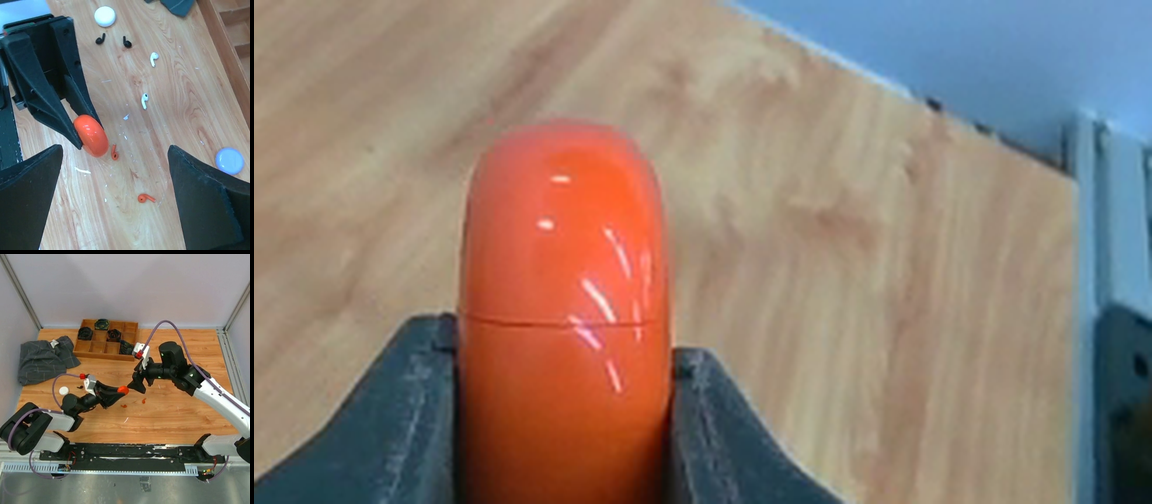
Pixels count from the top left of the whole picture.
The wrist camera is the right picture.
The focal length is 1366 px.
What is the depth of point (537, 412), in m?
0.118
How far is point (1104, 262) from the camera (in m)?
0.645
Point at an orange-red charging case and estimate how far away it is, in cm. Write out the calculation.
Position in the image: (561, 234)
Edge pixels: (461, 359), (673, 359)
Size in the image = 673 - 461 = 212 px
Actual size ≈ 1.9 cm
Distance from the camera = focal length · actual size / size in the image = 1366 · 1.9 / 212 = 12.2 cm
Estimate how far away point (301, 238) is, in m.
0.444
